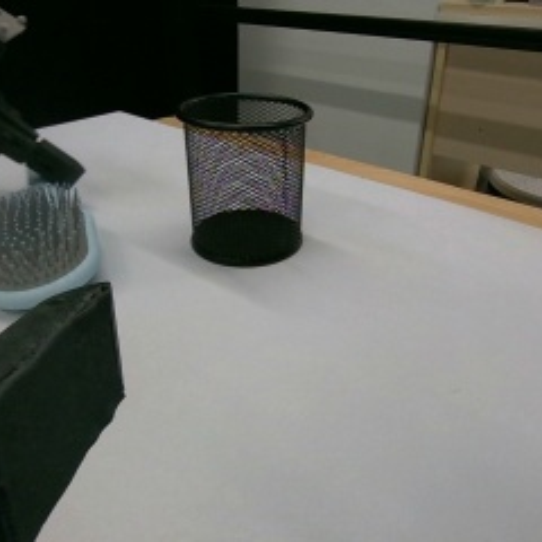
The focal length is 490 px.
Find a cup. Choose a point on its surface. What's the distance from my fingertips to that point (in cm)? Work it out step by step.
Where the fingertips would meet: at (335, 299), depth ≈ 11.2 cm
Cup: at (251, 184), depth ≈ 30.5 cm
Ahead = object depth − fingertip depth = 30.5 − 11.2 = 19.3 cm
Right of the fingertips ≈ -3.7 cm
Down from the fingertips ≈ -6.0 cm
Straight-line distance = √(ahead² + right² + down²) = √(19.3² + (-3.7)² + (-6.0)²) = 20.5 cm
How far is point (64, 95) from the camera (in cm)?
142.1
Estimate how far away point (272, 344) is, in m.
0.266
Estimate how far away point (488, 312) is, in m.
0.296
